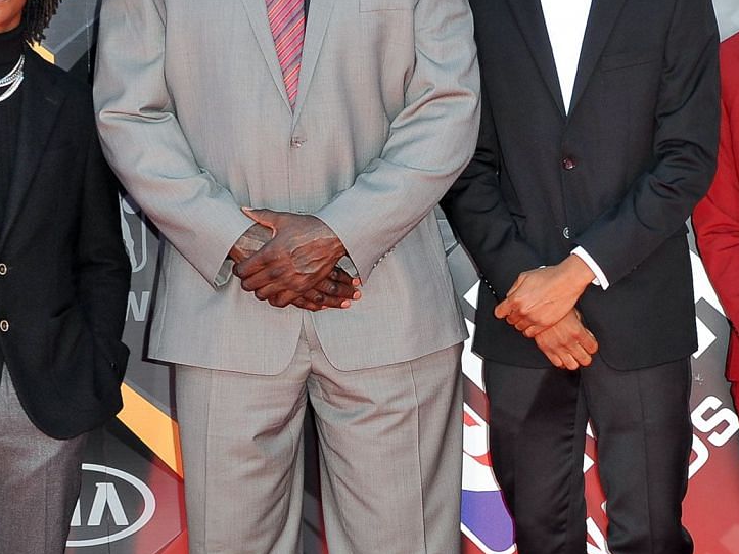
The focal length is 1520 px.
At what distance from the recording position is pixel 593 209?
115 inches

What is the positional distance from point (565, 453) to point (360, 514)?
433mm

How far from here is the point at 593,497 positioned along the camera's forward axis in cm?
345

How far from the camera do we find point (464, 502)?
3456 millimetres

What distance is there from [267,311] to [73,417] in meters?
0.40

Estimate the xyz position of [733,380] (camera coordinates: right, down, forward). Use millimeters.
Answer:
(739, 211, 3056)

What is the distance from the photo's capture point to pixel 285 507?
113 inches

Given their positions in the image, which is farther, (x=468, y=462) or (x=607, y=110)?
(x=468, y=462)

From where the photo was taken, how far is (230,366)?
9.01 ft

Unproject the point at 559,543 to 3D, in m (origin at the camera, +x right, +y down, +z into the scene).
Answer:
(0.38, 0.53, 2.96)

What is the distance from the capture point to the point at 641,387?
115 inches

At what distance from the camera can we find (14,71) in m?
2.85

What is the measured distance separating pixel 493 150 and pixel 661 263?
1.30ft

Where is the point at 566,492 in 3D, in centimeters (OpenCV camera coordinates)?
(39, 42, 297)

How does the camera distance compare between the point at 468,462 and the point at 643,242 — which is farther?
the point at 468,462

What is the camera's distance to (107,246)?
292cm

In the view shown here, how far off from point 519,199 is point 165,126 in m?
0.70

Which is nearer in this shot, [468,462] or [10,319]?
[10,319]

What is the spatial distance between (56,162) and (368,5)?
2.09 ft

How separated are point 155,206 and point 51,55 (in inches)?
32.5

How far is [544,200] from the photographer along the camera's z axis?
2.94 meters
